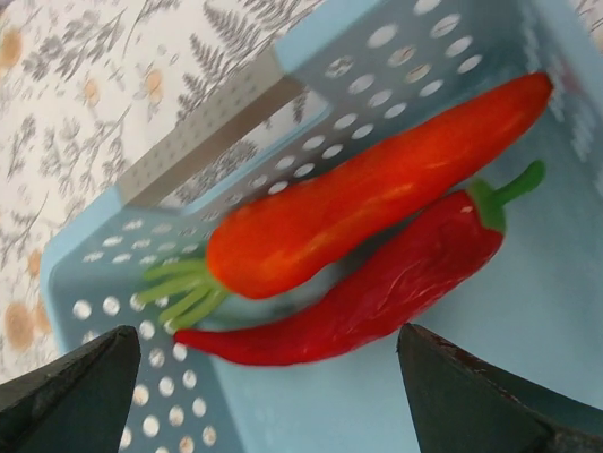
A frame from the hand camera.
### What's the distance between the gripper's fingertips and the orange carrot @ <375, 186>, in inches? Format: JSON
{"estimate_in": 2.7}

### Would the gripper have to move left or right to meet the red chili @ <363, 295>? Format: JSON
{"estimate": "right"}

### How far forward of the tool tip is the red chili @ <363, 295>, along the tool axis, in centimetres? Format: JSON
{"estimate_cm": 3.4}

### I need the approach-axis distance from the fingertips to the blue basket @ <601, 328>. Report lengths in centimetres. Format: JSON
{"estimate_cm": 1.5}

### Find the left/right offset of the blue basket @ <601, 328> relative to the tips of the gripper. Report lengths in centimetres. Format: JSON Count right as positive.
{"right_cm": 11.8}

